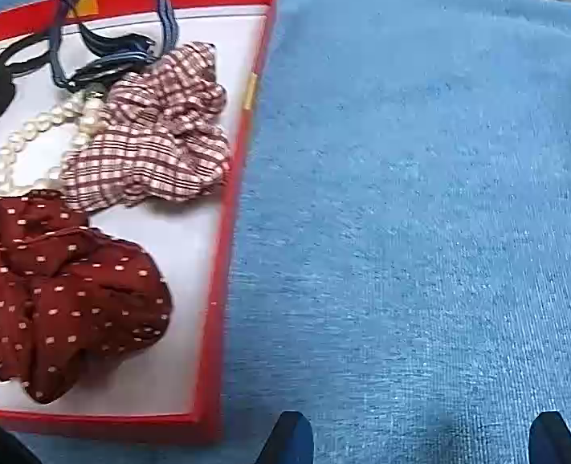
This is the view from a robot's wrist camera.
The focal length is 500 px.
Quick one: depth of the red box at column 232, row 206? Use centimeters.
17.9
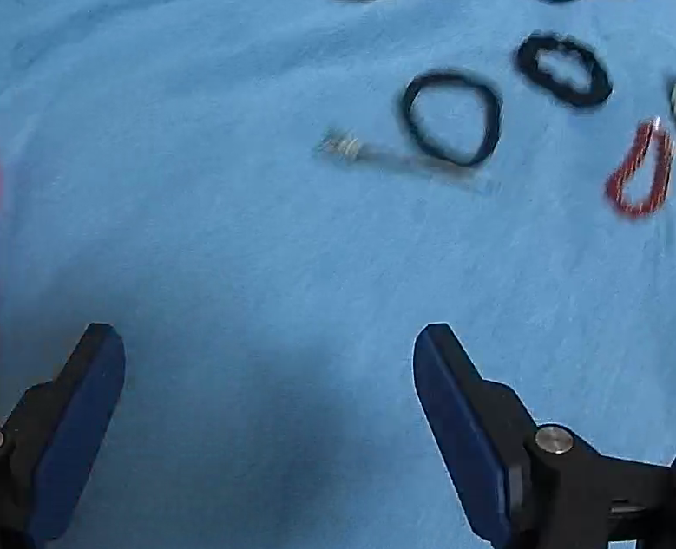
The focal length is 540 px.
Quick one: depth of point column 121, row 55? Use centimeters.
26.8
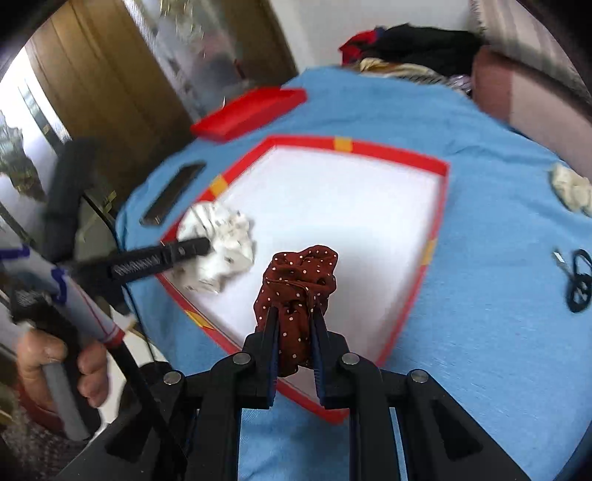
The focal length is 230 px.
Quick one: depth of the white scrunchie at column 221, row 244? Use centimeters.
20.2
